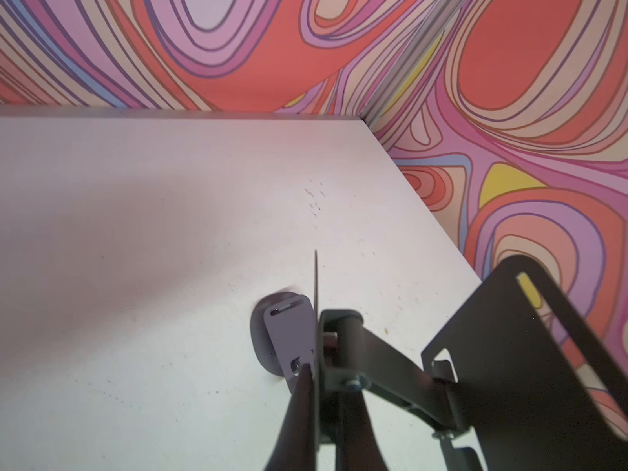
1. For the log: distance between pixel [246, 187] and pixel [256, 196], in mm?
19 millimeters
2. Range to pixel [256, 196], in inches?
14.6 inches
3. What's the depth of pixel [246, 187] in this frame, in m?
0.371 meters
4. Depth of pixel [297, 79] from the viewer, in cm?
49.3 centimeters
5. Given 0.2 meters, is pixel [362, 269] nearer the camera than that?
Nope
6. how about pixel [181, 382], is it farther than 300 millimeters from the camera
Nope
